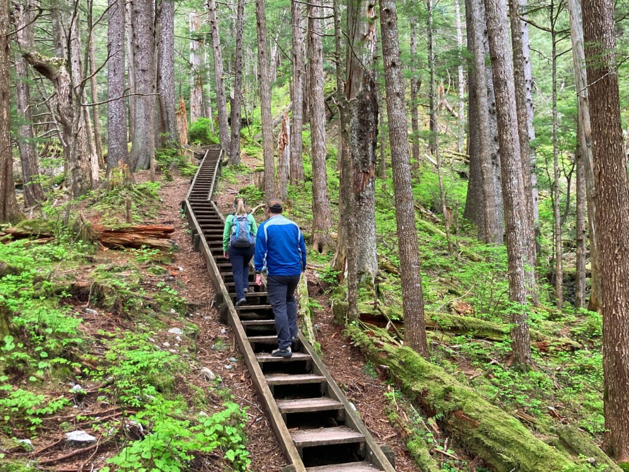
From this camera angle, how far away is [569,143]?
14.4m

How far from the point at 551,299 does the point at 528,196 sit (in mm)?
3336

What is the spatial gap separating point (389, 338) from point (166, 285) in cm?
399

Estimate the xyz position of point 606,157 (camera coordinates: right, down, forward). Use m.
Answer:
(3.29, -0.89, 5.22)

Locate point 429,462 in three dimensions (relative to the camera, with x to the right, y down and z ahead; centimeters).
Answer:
(126, 247, 519)

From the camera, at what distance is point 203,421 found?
440 centimetres

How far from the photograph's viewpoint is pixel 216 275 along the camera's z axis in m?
8.54

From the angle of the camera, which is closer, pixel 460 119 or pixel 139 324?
pixel 139 324

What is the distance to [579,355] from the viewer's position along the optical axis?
8028mm

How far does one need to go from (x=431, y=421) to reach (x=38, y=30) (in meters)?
19.4

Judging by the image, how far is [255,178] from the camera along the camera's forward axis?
17.5 metres

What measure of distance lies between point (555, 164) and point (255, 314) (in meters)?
11.2

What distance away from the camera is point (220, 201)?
1612 cm

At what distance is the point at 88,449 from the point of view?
391 centimetres

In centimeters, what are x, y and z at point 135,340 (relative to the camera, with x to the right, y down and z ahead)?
(-216, 126, 571)

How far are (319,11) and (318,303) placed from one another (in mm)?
13351

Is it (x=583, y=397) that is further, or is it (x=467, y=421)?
(x=583, y=397)

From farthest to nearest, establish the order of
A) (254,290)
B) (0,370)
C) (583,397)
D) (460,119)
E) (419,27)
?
(460,119), (419,27), (254,290), (583,397), (0,370)

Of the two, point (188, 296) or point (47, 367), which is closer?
point (47, 367)

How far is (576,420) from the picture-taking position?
6499 millimetres

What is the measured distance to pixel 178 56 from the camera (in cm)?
4525

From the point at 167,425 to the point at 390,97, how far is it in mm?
5004

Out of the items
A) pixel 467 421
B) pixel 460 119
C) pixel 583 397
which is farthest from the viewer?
pixel 460 119
